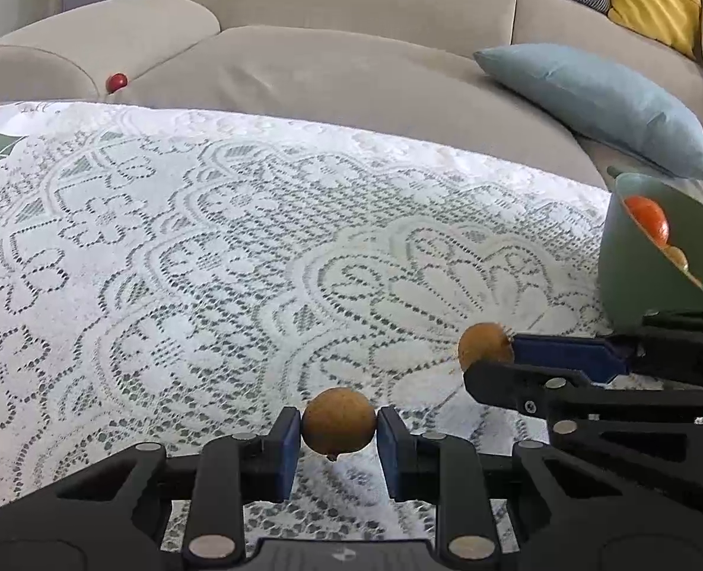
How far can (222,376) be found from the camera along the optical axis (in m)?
0.198

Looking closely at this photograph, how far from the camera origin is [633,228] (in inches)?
8.64

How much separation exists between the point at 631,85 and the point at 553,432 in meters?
0.749

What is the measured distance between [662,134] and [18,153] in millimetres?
867

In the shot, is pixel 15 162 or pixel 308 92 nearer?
pixel 15 162

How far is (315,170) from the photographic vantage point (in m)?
0.363

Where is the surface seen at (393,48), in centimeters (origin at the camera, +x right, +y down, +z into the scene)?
(8.2, -46.1, 77.3)

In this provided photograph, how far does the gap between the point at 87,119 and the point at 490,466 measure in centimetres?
50.0

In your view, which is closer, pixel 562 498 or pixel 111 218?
pixel 562 498

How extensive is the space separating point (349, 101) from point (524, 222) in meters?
0.279

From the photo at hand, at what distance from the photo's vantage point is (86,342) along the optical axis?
0.196 m

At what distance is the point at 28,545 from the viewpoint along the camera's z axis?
4.7cm

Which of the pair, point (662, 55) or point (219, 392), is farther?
point (662, 55)

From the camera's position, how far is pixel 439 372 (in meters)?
0.220

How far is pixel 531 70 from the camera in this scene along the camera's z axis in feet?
2.062

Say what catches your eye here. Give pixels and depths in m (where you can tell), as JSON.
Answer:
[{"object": "blue cushion", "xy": [597, 95], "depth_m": 0.593}, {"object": "small round brown fruit", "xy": [340, 428], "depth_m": 0.141}, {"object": "small red ball", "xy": [117, 82], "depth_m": 0.546}, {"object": "white lace tablecloth", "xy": [164, 273]}, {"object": "beige sofa", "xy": [342, 54], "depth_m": 0.674}]

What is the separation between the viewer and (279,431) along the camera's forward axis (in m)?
0.119

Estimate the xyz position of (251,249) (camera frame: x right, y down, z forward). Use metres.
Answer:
(-0.062, -0.023, 0.271)
